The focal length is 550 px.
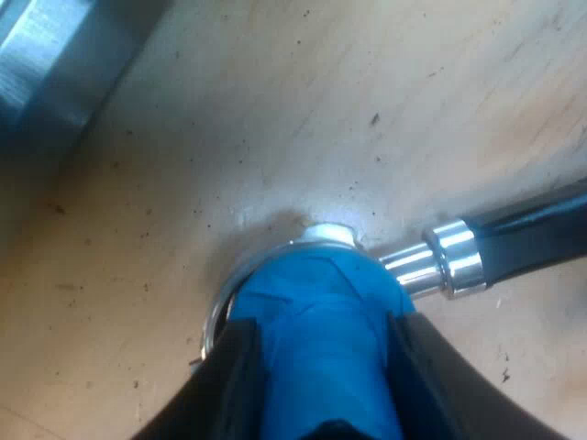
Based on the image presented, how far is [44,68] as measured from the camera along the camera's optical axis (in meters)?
0.132

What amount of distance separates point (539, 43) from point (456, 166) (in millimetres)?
53

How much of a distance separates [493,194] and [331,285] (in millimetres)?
97

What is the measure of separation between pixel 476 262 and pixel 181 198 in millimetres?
98

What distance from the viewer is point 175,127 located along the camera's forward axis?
0.183 meters

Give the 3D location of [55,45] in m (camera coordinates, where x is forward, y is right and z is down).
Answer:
(0.131, -0.057, -0.044)

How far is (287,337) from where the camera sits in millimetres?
112

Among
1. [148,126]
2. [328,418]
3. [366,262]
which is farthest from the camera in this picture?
[148,126]

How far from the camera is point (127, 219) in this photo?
0.183 metres

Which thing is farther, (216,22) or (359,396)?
(216,22)

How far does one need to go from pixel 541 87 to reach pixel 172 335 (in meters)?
0.156

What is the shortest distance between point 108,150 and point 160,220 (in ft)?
0.091

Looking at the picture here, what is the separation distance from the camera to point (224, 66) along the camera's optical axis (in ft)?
0.605

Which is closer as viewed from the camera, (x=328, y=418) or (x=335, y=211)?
(x=328, y=418)

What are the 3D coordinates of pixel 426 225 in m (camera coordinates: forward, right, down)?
(0.198, 0.045, -0.003)

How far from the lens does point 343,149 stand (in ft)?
0.630

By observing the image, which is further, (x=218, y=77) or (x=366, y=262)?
(x=218, y=77)

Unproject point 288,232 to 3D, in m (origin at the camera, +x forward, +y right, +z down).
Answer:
(0.191, -0.004, -0.001)

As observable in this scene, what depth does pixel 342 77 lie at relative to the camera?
0.624 feet

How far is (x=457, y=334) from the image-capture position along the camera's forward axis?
7.96 inches

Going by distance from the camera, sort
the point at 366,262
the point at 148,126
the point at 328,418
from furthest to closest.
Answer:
1. the point at 148,126
2. the point at 366,262
3. the point at 328,418

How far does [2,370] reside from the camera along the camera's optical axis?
0.181 m

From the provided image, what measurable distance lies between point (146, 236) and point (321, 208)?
60 millimetres
